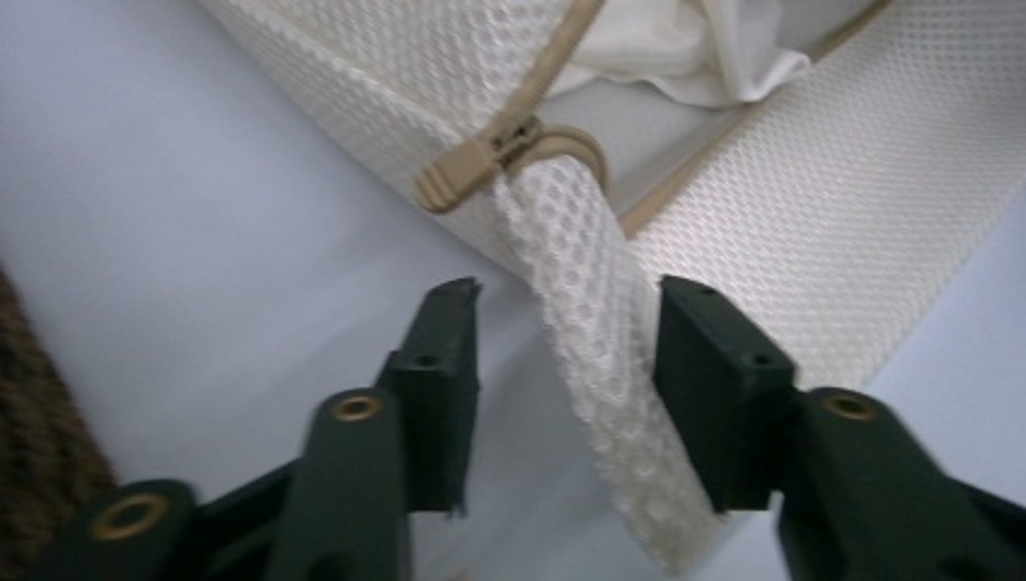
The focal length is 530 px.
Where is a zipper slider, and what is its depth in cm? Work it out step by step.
Position in the image: (460, 173)
Endpoints: (419, 203), (536, 117)
Apparent size = √((536 - 419)² + (203 - 117)²) = 145 px
Real size ≈ 2.5 cm
Distance = focal length · real size / apparent size = 530 · 2.5 / 145 = 9.1 cm
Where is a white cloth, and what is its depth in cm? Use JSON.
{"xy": [695, 47], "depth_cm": 17.6}
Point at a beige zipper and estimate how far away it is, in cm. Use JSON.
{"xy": [514, 139], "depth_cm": 8.9}
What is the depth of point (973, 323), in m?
0.157
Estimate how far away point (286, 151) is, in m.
0.160
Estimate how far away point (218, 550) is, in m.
0.055
